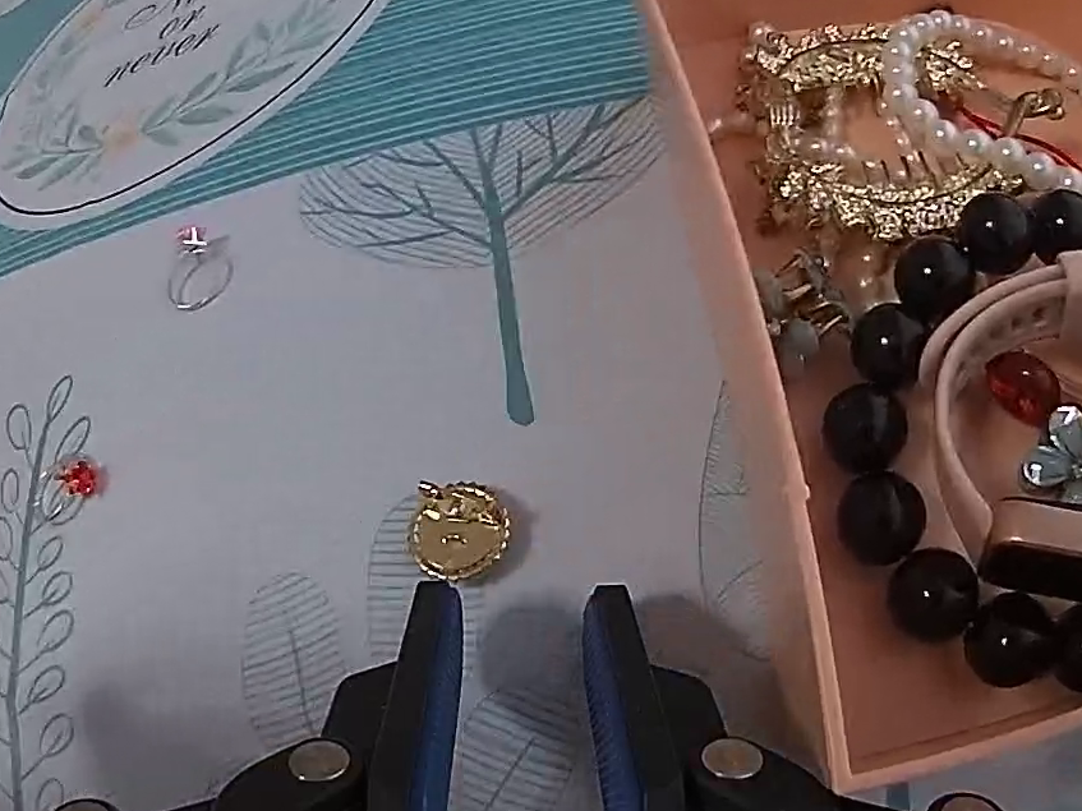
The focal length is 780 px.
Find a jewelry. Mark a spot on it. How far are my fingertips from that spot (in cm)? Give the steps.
Where the fingertips would meet: at (523, 636), depth ≈ 12.9 cm
Jewelry: at (459, 531), depth ≈ 14.4 cm
Ahead = object depth − fingertip depth = 14.4 − 12.9 = 1.5 cm
Right of the fingertips ≈ -1.2 cm
Down from the fingertips ≈ -1.6 cm
Distance = √(ahead² + right² + down²) = √(1.5² + (-1.2)² + (-1.6)²) = 2.5 cm
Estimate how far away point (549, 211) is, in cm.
17.5
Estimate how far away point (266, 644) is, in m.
0.15
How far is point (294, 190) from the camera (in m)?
0.20
